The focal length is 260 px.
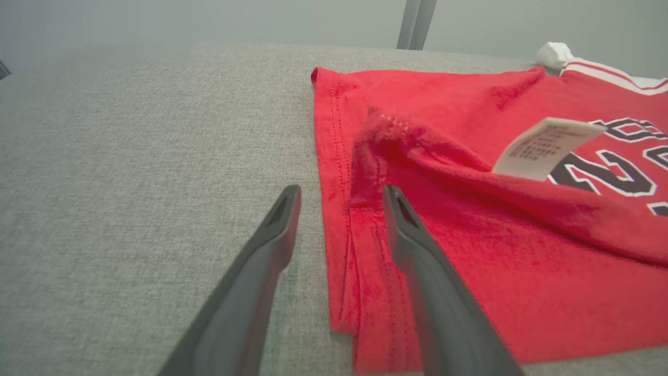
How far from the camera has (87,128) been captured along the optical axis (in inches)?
6.66

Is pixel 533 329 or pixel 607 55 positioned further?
pixel 607 55

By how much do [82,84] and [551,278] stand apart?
1.180 ft

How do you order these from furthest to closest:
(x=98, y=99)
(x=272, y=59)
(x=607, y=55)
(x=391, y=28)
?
(x=607, y=55) > (x=391, y=28) > (x=272, y=59) > (x=98, y=99)

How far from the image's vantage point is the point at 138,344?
0.092 meters

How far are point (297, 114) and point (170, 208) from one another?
0.338ft

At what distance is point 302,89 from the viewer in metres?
0.214

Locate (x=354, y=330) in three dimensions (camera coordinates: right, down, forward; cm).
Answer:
(0.8, 5.9, 9.8)

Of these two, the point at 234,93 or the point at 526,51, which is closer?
the point at 234,93

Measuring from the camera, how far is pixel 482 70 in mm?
273

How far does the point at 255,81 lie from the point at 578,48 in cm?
84.0

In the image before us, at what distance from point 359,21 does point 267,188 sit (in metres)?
0.551

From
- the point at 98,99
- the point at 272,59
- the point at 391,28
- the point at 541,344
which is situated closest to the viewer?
the point at 541,344

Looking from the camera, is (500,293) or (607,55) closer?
(500,293)

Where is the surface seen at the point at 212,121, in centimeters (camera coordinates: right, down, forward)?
(-8.5, -4.0, 17.7)

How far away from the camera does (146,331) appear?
3.75 inches

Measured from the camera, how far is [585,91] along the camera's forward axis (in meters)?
0.234

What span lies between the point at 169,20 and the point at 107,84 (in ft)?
1.425

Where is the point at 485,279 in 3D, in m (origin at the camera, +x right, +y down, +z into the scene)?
(0.069, 0.045, 0.113)

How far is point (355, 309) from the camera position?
102 mm

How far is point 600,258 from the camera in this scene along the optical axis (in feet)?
0.397

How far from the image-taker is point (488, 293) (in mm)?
109

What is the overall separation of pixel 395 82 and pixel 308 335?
190mm
